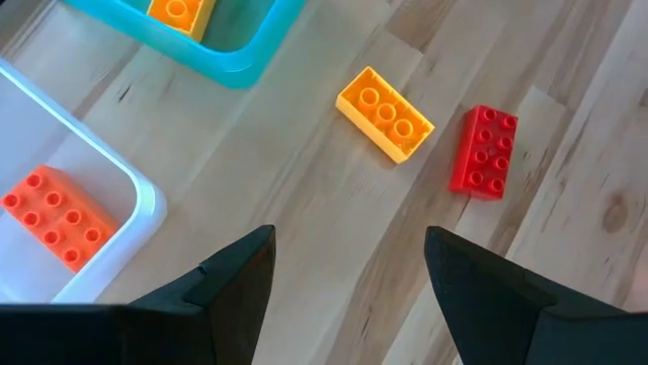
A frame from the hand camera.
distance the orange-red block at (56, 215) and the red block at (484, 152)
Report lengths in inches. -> 11.0 in.
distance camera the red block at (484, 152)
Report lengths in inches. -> 9.1 in.
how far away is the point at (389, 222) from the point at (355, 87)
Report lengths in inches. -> 3.9 in.
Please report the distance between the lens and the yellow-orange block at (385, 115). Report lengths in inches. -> 9.1 in.
